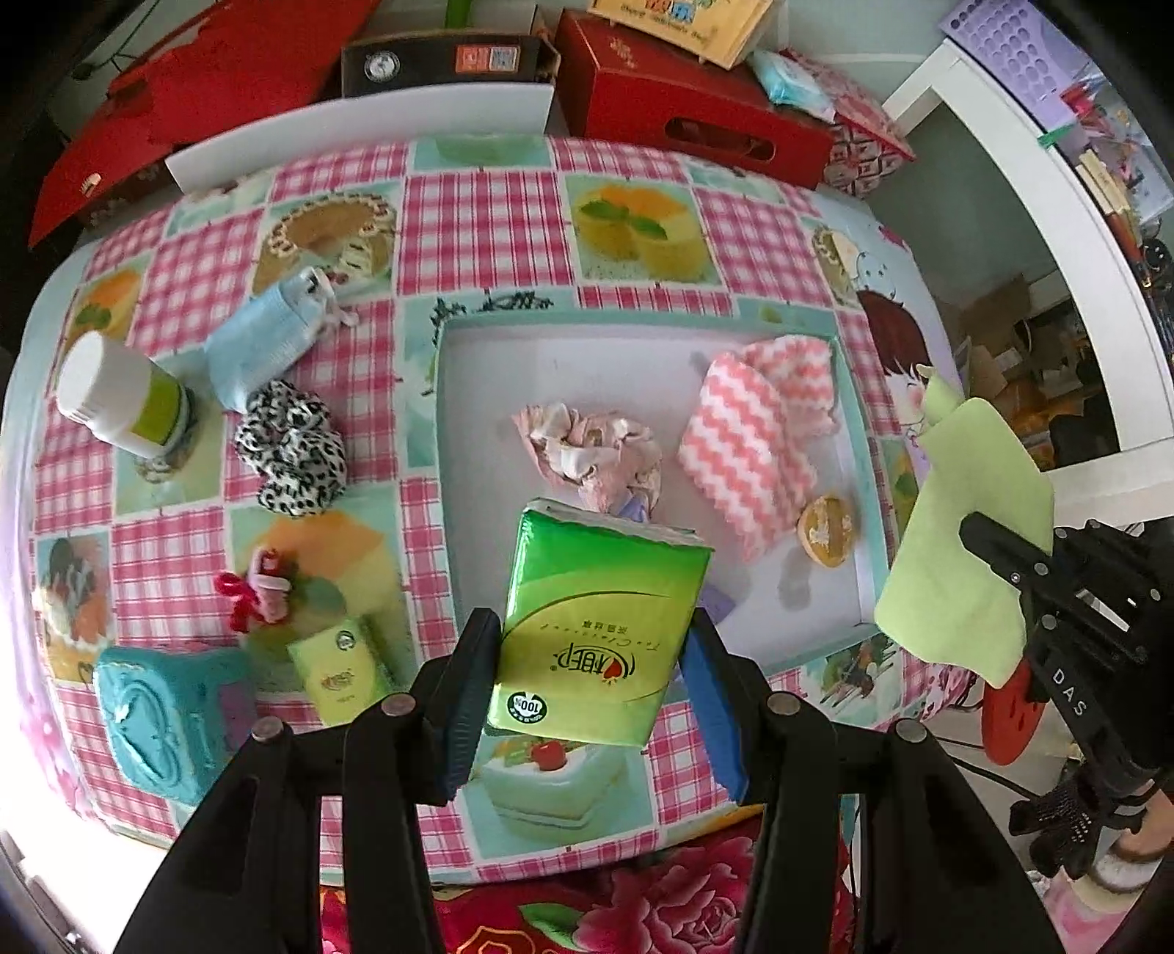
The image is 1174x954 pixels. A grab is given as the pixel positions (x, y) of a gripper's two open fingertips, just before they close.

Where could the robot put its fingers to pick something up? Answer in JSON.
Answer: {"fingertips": [[210, 601], [320, 580]]}

